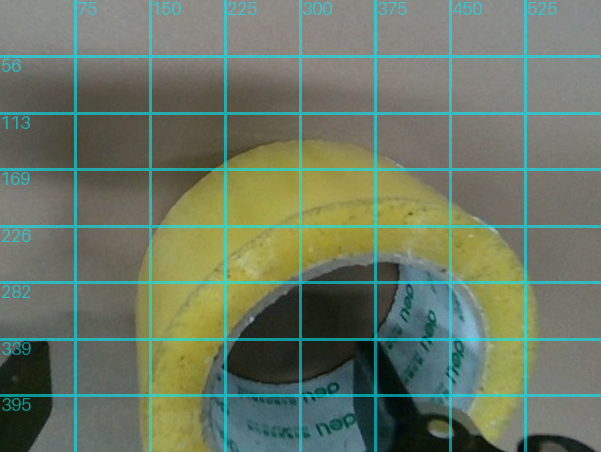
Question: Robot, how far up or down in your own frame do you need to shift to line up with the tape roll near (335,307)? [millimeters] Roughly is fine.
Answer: up by 9 mm

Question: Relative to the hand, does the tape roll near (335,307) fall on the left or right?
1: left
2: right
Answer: 2

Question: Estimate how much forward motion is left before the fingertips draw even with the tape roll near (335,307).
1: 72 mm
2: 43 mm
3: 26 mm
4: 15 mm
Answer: 4

